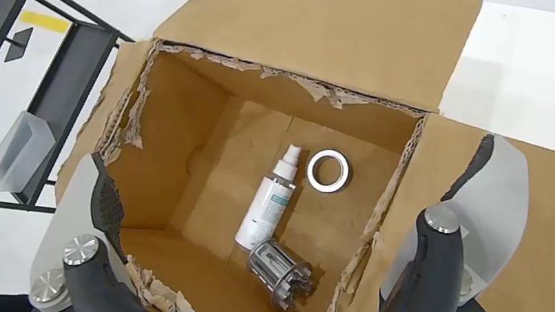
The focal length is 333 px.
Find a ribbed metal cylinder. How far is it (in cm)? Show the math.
Location: (282, 273)
Endpoints: (263, 242), (300, 297)
Span in the image = √((300 - 263)² + (297 - 242)²) = 66 px
Real span ≈ 6.9 cm
Distance from the camera = focal length × real span / span in the image = 333 × 6.9 / 66 = 34.8 cm
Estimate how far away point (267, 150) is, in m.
0.450
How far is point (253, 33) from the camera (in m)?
0.307
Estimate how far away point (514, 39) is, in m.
0.351
